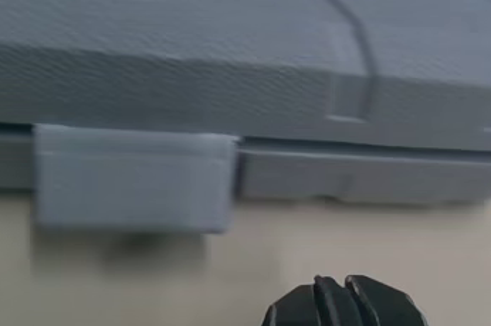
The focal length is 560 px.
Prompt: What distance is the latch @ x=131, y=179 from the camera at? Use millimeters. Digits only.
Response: 107

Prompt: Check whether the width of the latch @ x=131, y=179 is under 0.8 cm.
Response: no

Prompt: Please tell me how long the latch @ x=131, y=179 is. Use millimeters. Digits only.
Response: 37

